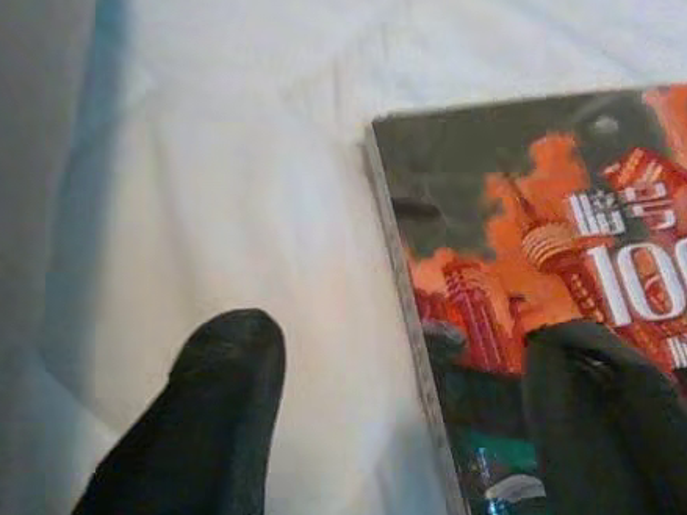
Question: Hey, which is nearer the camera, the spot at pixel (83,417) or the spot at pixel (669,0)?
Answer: The spot at pixel (83,417).

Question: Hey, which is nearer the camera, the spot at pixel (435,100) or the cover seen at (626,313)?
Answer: The cover seen at (626,313).

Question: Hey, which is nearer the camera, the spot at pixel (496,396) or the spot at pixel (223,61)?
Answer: The spot at pixel (496,396).

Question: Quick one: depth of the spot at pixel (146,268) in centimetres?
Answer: 17.2 cm.

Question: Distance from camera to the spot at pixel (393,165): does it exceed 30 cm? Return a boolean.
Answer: False

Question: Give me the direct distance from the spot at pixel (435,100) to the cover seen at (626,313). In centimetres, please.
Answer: 9.0 cm.

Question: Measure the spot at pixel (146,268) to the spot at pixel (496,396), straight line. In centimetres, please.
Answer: 9.8 cm.

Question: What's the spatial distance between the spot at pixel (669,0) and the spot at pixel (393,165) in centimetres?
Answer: 15.0 cm.

